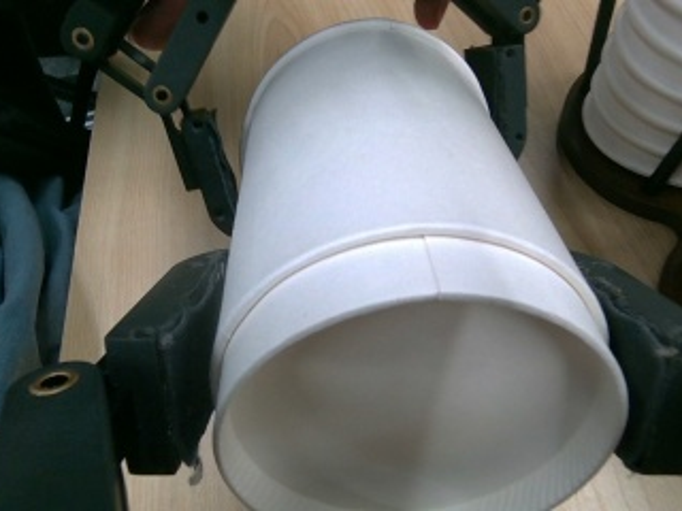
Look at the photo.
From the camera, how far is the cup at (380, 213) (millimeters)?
Close to 63 millimeters.
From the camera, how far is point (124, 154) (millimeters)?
Close to 278 millimeters.
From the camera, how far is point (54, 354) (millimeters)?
Close to 218 millimeters.
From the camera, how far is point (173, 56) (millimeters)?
Close to 126 millimeters.
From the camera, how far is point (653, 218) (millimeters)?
Close to 200 millimeters.
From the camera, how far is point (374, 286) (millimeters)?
Close to 56 millimeters.
